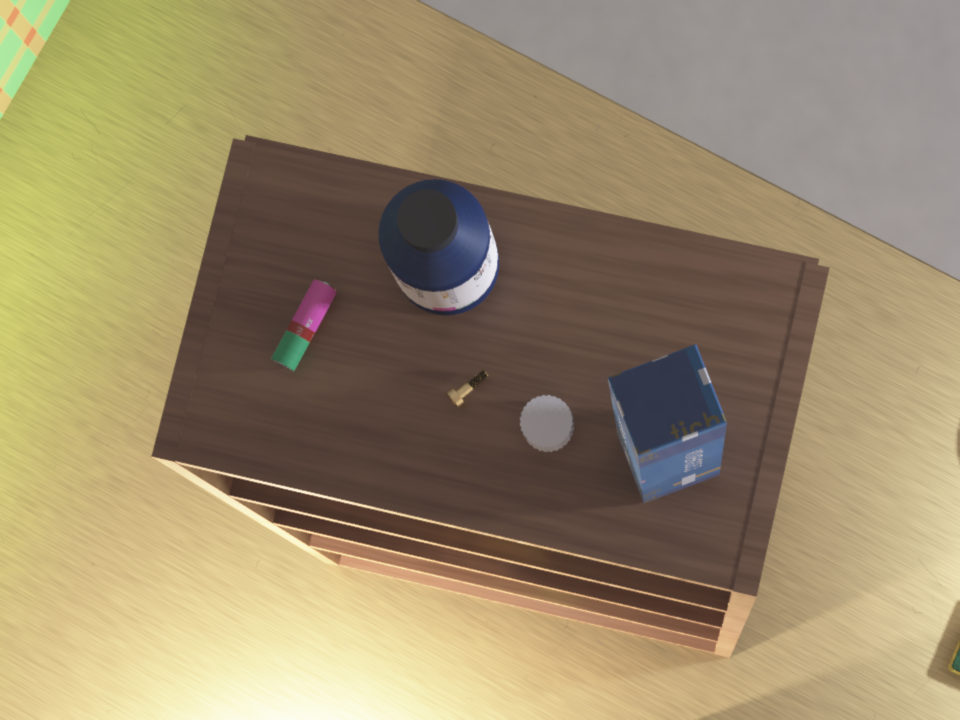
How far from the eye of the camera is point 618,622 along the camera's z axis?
2067 millimetres

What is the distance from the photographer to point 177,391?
4.634ft

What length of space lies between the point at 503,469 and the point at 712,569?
0.408 feet

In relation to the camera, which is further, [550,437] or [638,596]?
[638,596]

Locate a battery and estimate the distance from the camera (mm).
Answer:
(304, 324), 1399 mm

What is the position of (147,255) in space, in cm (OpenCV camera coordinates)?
(-27.8, -8.7, 215.8)

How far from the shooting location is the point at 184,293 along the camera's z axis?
2.151m

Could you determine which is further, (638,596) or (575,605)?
(575,605)

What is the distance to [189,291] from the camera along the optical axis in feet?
7.055

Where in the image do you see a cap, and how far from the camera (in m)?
(547, 423), 1.375 m

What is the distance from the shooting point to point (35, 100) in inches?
86.11

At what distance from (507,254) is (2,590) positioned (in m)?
0.856

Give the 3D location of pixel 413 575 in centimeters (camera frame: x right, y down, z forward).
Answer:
(-5.4, 17.4, 208.6)

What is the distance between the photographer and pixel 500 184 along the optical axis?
2145 mm

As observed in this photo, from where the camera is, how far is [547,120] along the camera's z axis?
2.151m

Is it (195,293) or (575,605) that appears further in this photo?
(575,605)

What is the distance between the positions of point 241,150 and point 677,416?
366mm

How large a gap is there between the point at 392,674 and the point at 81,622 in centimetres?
26.0

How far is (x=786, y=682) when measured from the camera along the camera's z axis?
2.062 m
